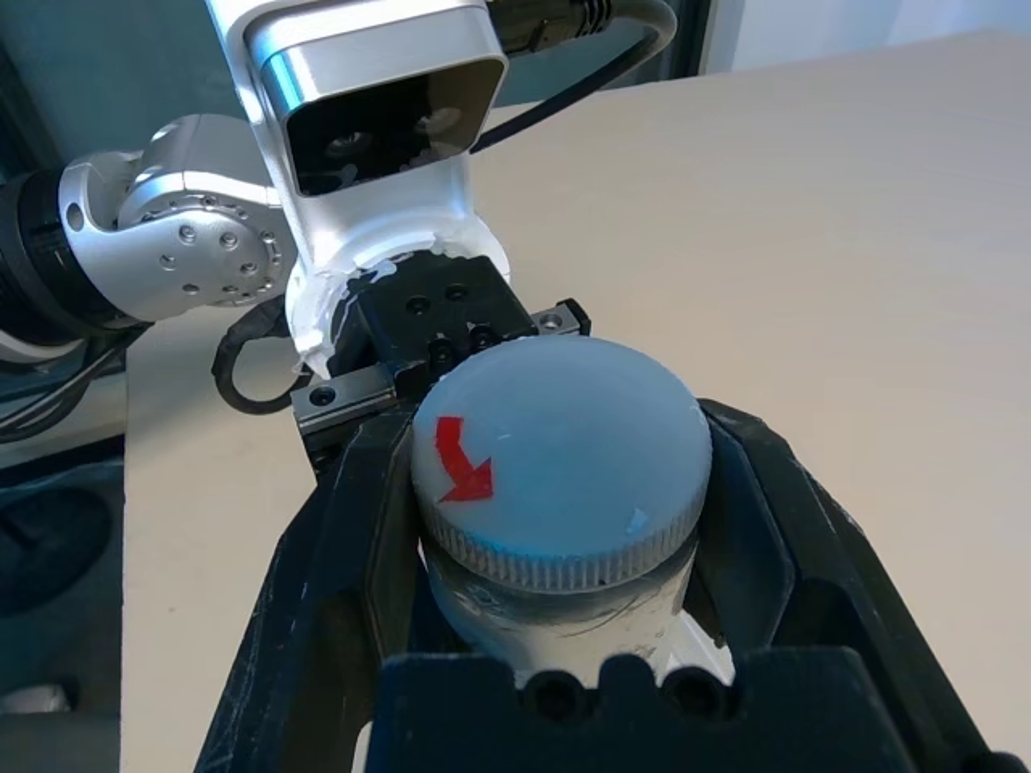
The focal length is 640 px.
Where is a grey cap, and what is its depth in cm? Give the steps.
Position in the image: (564, 451)
Edge pixels: (413, 463), (709, 463)
Apparent span = 709 - 413 = 296 px
Actual span: about 4.8 cm
Depth = focal length * actual span / apparent span = 640 * 4.8 / 296 = 10.4 cm
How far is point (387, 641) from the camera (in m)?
0.081
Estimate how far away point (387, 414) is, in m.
0.114
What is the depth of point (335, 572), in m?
0.078
